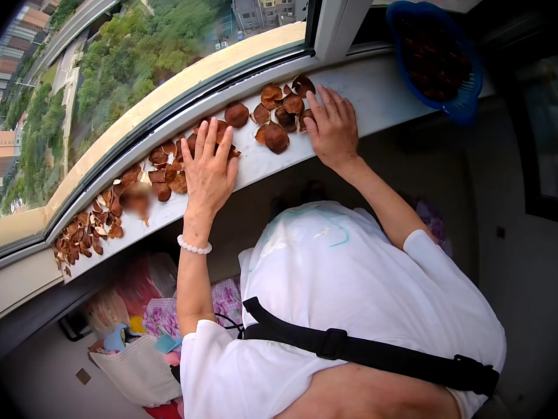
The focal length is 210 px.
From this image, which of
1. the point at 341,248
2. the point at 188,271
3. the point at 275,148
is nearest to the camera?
the point at 341,248

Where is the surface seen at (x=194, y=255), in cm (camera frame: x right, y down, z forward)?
(-14.0, 7.7, 33.2)

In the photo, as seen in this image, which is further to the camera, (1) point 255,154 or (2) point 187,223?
(1) point 255,154

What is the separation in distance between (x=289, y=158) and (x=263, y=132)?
6.5 centimetres

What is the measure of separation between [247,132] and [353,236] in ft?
0.849

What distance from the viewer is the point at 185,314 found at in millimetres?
317

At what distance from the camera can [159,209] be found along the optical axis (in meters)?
0.405

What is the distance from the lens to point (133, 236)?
0.418 m

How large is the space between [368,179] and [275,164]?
166 mm

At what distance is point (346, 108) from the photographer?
1.089 ft

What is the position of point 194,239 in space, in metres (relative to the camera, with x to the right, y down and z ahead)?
(-0.142, 0.050, 0.334)

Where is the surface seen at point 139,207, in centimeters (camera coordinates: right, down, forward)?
(-31.3, -0.4, 40.5)

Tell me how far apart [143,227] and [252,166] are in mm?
287

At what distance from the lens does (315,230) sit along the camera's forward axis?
37.6cm

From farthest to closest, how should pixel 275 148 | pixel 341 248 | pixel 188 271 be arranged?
pixel 275 148 > pixel 188 271 > pixel 341 248

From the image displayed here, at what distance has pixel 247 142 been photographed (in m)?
0.377

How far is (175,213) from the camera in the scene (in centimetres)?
40.5

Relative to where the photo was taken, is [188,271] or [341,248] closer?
[341,248]

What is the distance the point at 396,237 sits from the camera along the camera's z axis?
34.7 cm

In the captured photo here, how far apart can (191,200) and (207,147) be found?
9.3cm

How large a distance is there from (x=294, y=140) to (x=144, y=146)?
296mm

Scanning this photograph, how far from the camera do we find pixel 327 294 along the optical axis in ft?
0.684
